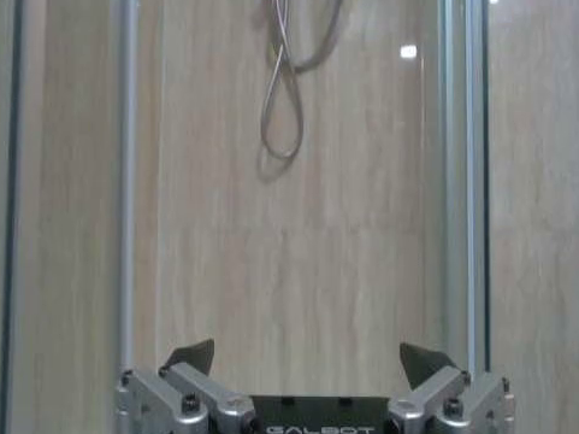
Operator: From where this photo was taken, how far away is the surface at 128,251? (in mm)
Robot: 403 millimetres
Operator: what depth is the surface at 194,164 at
(in mm)
Robot: 1224 millimetres
Operator: What is the depth value of the surface at 72,368? (in mm)
Robot: 873 millimetres
Operator: Checking: how far is the surface at 352,294 from the surface at 324,199? (in mm)
Robot: 219 millimetres
Operator: how far away is the surface at 378,294 from the camera in this shot
(in mm)
Robot: 1091 millimetres
Operator: Between the surface at 194,164 and the surface at 72,368, what's the distance? (in mm)
Robot: 551 millimetres
Operator: How long would a straight line from the surface at 378,294 to the surface at 389,362 be? (in mm)
Robot: 140 millimetres
Operator: What's the distance from my viewpoint to the surface at 352,294? (in mm)
Robot: 1105 millimetres
